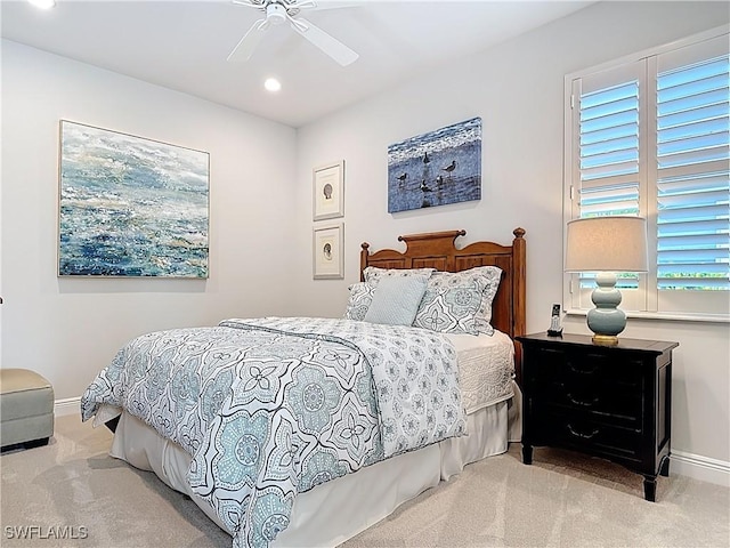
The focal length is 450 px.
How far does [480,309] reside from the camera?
9.94 feet

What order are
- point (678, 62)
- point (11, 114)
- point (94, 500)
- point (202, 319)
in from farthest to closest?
point (202, 319) > point (11, 114) > point (678, 62) > point (94, 500)

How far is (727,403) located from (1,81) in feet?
16.5

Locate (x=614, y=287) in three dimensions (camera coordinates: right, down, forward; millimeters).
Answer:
(1436, 76, 2613)

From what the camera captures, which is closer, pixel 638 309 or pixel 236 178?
pixel 638 309

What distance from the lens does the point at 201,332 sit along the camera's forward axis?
2520mm

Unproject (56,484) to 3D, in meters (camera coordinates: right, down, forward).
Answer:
(-1.54, 1.05, 2.27)

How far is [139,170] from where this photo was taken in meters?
3.91

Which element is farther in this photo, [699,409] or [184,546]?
[699,409]

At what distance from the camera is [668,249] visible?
250 cm

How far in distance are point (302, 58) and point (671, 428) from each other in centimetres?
352

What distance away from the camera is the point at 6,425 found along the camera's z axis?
267cm

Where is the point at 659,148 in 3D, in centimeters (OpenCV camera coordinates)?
(167, -71, 257)

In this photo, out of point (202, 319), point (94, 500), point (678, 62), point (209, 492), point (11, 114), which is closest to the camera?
point (209, 492)

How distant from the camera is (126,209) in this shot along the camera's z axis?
3811mm

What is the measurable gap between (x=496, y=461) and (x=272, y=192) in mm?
3500

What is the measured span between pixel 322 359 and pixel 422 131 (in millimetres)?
2641

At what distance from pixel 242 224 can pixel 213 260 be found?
50cm

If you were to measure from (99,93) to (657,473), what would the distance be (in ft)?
15.1

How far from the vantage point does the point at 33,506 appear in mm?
2053

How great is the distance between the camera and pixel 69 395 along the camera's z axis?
3.60m

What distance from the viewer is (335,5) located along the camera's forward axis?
100 inches

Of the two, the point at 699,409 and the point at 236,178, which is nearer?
the point at 699,409
